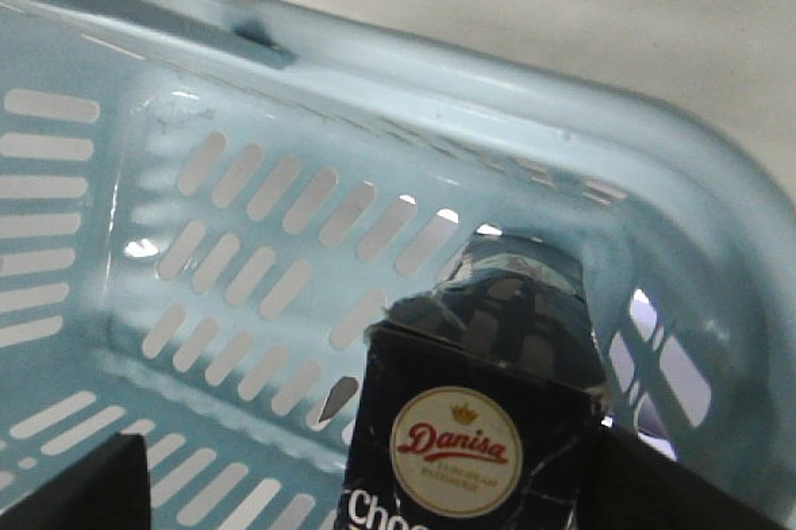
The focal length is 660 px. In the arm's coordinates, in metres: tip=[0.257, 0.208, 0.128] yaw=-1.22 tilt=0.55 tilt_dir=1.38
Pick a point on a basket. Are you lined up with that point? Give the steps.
Basket: at (184, 199)
Spot straight below the gripper: (364, 469)
Offset right in the image ≈ -0.169 m
Offset up in the image ≈ 0.059 m
Image right, in the arm's axes = (cos(yaw), sin(yaw)) = (cos(-1.22), sin(-1.22)) = (0.344, -0.939)
Image up, in the arm's axes = (-sin(yaw), cos(yaw)) = (0.939, 0.344)
Move = offset right × image right + offset up × image up = -0.169 × (0.344, -0.939) + 0.059 × (0.939, 0.344) = (-0.003, 0.179) m
Goal = tip + move = (0.257, 0.208) + (-0.003, 0.179) = (0.254, 0.387) m
Length of the move = √((-0.003)² + 0.179²) = 0.179 m
Lined up (within 0.02 m)? 0.179 ≥ 0.02, so no
